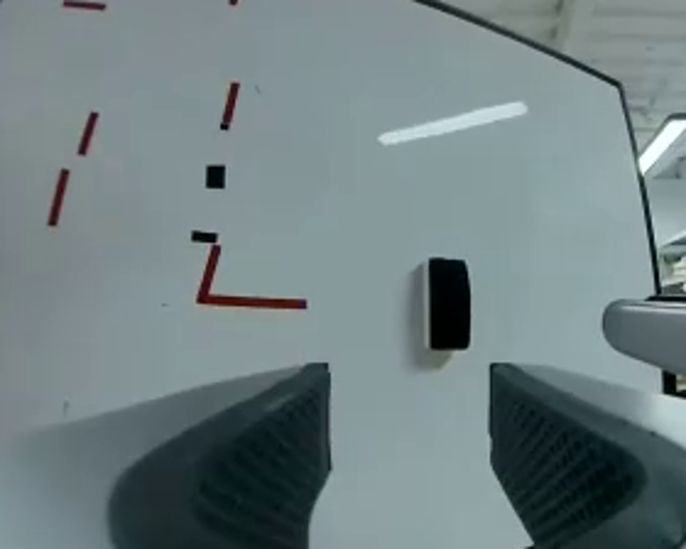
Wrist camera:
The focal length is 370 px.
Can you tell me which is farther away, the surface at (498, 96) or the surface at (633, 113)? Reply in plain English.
The surface at (633, 113) is further.
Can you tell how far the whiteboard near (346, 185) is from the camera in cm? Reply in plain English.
I'd say 45.5 centimetres.
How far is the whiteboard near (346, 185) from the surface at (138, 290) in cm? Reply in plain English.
It's about 26.6 centimetres.
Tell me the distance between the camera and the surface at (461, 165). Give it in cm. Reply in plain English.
Maybe 50.2 centimetres.
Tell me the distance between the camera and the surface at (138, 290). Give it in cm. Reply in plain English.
Around 38.7 centimetres.
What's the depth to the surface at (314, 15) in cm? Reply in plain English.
About 46.6 centimetres from the camera.
